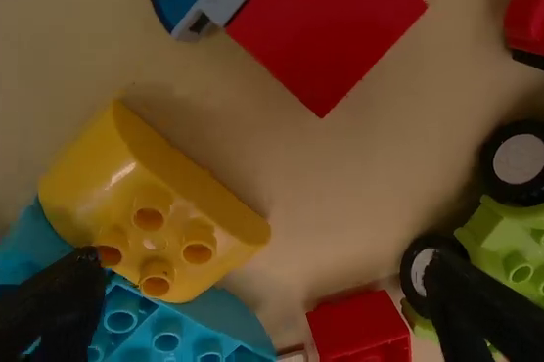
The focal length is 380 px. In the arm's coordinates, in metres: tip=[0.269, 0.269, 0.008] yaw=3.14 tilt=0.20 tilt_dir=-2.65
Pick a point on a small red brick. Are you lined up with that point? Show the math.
Small red brick: at (360, 327)
Spot straight below the gripper: (250, 222)
Gap right in the picture ~ 0.040 m
Gap up in the picture ~ -0.052 m
Picture right, in the arm's axes = (cos(yaw), sin(yaw)) = (cos(3.14), sin(3.14)) = (-1.000, 0.002)
Picture up, in the arm's axes = (-sin(yaw), cos(yaw)) = (-0.002, -1.000)
Move = gap right * picture right + gap up * picture up = 0.040 * (-1.000, 0.002) + (-0.052) * (-0.002, -1.000) = (-0.040, 0.052) m
Goal = tip + move = (0.269, 0.269) + (-0.040, 0.052) = (0.229, 0.321) m
Distance to move = sqrt((-0.040)**2 + 0.052**2) = 0.066 m
Lined up (within 0.02 m)? 0.066 >= 0.02, so no
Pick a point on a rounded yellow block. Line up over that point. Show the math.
Rounded yellow block: at (158, 175)
Spot straight below the gripper: (250, 222)
Gap right in the picture ~ -0.024 m
Gap up in the picture ~ 0.020 m
Picture right, in the arm's axes = (cos(yaw), sin(yaw)) = (cos(3.14), sin(3.14)) = (-1.000, 0.002)
Picture up, in the arm's axes = (-sin(yaw), cos(yaw)) = (-0.002, -1.000)
Move = gap right * picture right + gap up * picture up = -0.024 * (-1.000, 0.002) + 0.020 * (-0.002, -1.000) = (0.024, -0.020) m
Goal = tip + move = (0.269, 0.269) + (0.024, -0.020) = (0.293, 0.249) m
Distance to move = sqrt(0.024**2 + (-0.020)**2) = 0.031 m
Already lined up (within 0.02 m)? 0.031 >= 0.02, so no
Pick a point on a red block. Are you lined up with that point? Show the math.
Red block: at (327, 16)
Spot straight below the gripper: (250, 222)
Gap right in the picture ~ 0.016 m
Gap up in the picture ~ 0.059 m
Picture right, in the arm's axes = (cos(yaw), sin(yaw)) = (cos(3.14), sin(3.14)) = (-1.000, 0.002)
Picture up, in the arm's axes = (-sin(yaw), cos(yaw)) = (-0.002, -1.000)
Move = gap right * picture right + gap up * picture up = 0.016 * (-1.000, 0.002) + 0.059 * (-0.002, -1.000) = (-0.016, -0.059) m
Goal = tip + move = (0.269, 0.269) + (-0.016, -0.059) = (0.253, 0.210) m
Distance to move = sqrt((-0.016)**2 + (-0.059)**2) = 0.061 m
Lined up (within 0.02 m)? 0.061 >= 0.02, so no
